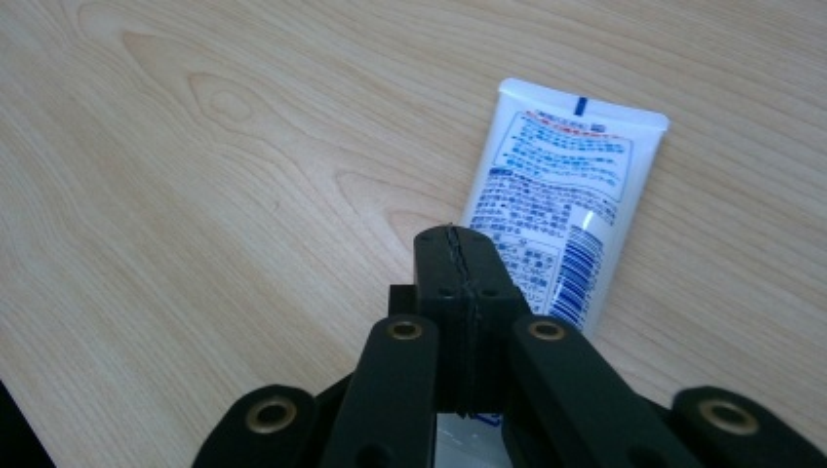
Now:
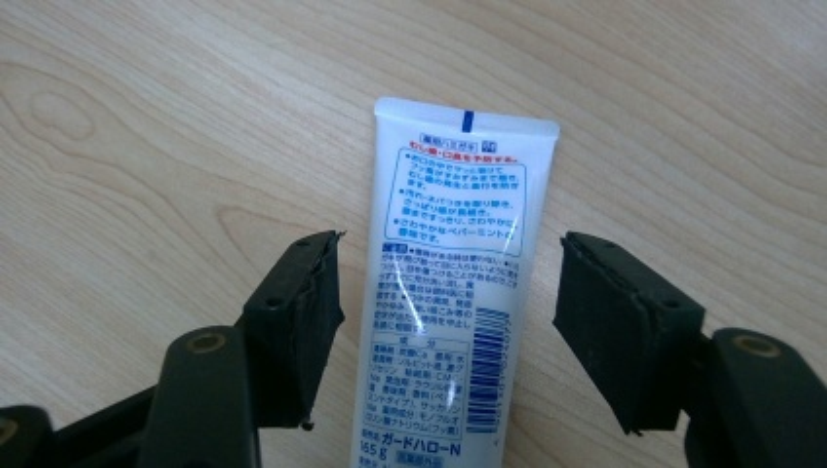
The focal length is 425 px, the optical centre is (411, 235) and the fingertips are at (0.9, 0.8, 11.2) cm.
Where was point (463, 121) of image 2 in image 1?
[576, 106]
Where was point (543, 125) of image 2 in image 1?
[653, 118]
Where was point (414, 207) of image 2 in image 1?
[523, 150]
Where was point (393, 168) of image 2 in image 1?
[508, 122]
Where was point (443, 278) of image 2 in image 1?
[542, 199]
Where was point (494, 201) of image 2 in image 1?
[599, 158]
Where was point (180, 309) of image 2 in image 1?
[291, 250]
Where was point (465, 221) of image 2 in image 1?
[568, 167]
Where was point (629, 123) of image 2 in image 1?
[719, 116]
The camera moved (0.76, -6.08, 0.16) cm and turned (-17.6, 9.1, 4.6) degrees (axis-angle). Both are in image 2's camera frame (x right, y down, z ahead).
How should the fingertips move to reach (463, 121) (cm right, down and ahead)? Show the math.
Match in image 1: (576, 106)
Lens distortion: small
Corrected for the turn = (576, 106) rotated by (17.6, -9.1, -4.6) degrees = (504, -58)
Shift in y = -58 - 121 = -179 px
Pixels from centre = -58 - 235 = -293 px
Depth = (focal length * move down - pixels from centre * move ahead) / shift = (425 * (-6.08) - (-293) * 0.16) / (-179) = (-2584 - (-46.88)) / (-179) = -2537.12 / (-179) = 14.2 cm
Right of the camera = (x - centre x) * depth / focal length = (463 - 411) * 14.2 / 425 = 1.7 cm
Down from the camera = (y - centre y) * depth / focal length = (121 - 235) * 14.2 / 425 = -3.8 cm
From the fingertips = (right, down, depth) - fingertips = (1.7, -3.8, 14.2) - (0.9, 0.8, 11.2) = (0.8, -4.6, 3.0) cm
Between the fingers? no
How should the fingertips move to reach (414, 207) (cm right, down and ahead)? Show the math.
Match in image 1: (523, 150)
Lens distortion: small
Corrected for the turn = (523, 150) rotated by (17.6, -9.1, -4.6) degrees = (448, -2)
Shift in y = -2 - 207 = -209 px
Pixels from centre = -2 - 235 = -237 px
Depth = (focal length * move down - pixels from centre * move ahead) / shift = (425 * (-6.08) - (-237) * 0.16) / (-209) = (-2584 - (-37.92)) / (-209) = -2546.08 / (-209) = 12.2 cm
Right of the camera = (x - centre x) * depth / focal length = (414 - 411) * 12.2 / 425 = 0.1 cm
Down from the camera = (y - centre y) * depth / focal length = (207 - 235) * 12.2 / 425 = -0.8 cm
From the fingertips = (right, down, depth) - fingertips = (0.1, -0.8, 12.2) - (0.9, 0.8, 11.2) = (-0.8, -1.6, 1.0) cm
Between the fingers? maybe
